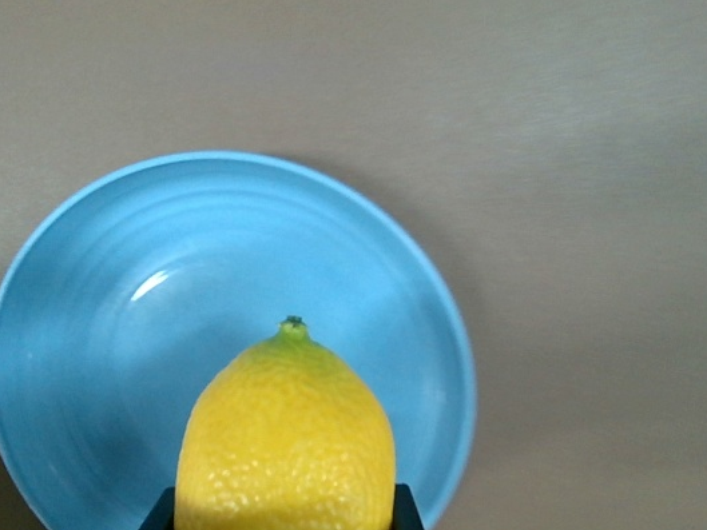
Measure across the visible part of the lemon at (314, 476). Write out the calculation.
True span ≈ 5.5 cm
Opposite edges: (177, 476), (394, 476)
Apparent span = 394 − 177 = 217 px
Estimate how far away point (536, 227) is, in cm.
20.9
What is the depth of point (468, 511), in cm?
24.0
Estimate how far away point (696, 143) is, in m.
0.20
